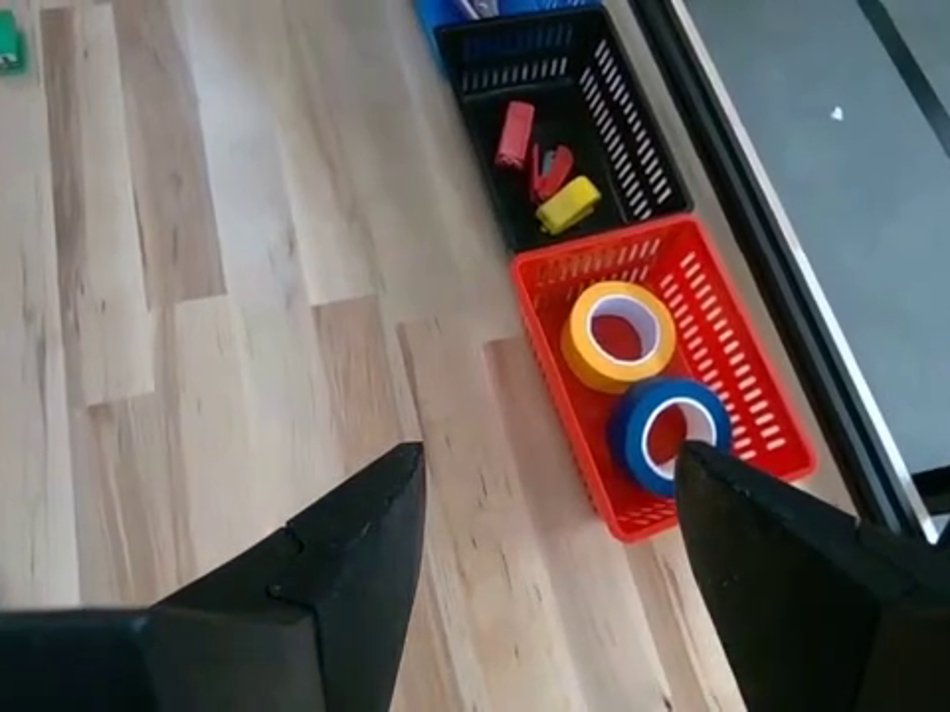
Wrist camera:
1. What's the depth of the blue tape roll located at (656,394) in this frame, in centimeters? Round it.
33
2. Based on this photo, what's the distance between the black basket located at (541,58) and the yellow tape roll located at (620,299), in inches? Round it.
7
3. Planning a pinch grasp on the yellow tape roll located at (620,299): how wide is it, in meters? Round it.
0.06
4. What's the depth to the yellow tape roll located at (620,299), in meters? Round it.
0.37
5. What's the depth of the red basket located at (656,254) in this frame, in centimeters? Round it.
38
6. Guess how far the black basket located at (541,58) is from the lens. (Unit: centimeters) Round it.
42
